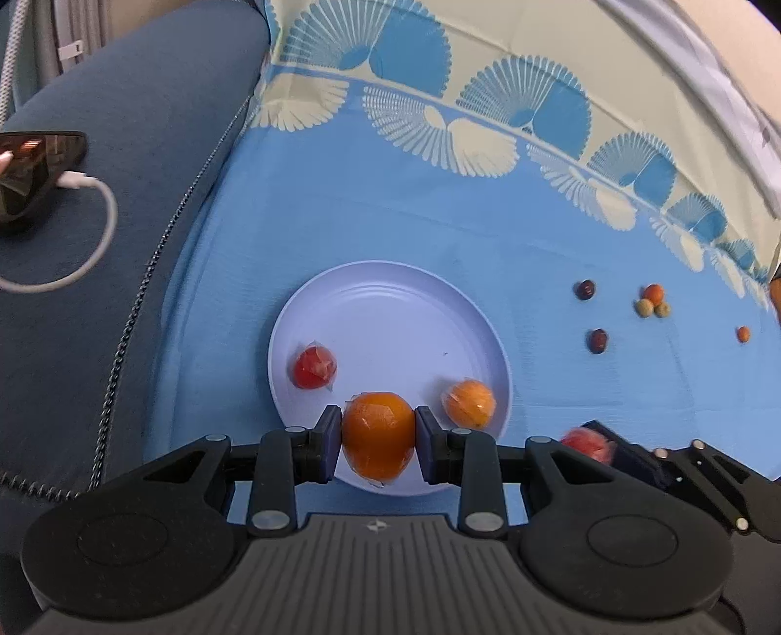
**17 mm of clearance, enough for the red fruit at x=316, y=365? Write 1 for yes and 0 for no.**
0

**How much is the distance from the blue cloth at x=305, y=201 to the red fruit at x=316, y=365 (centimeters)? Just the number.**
20.4

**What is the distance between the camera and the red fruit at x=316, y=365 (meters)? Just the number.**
0.255

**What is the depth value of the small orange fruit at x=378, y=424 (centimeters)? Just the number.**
13.6

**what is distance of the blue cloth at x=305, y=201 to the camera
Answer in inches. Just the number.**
14.7

